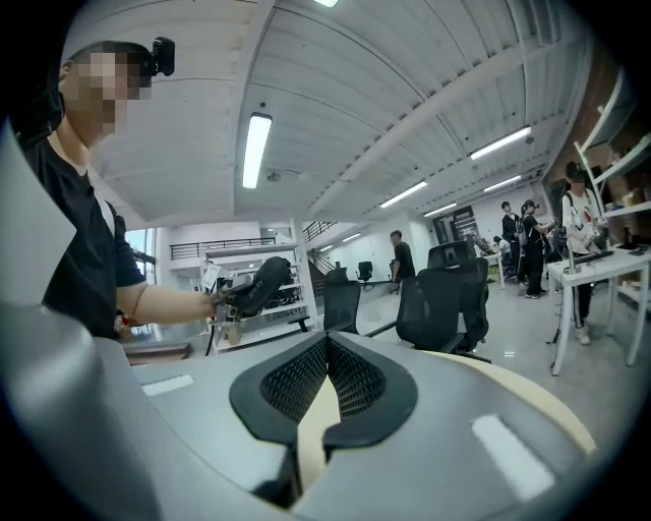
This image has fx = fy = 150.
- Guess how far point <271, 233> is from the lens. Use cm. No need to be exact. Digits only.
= 903
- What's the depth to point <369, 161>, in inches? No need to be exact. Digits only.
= 86
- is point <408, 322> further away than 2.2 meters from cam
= No.
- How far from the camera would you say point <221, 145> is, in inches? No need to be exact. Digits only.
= 56
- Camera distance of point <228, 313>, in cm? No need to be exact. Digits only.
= 32
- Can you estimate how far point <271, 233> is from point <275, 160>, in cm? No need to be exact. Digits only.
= 752
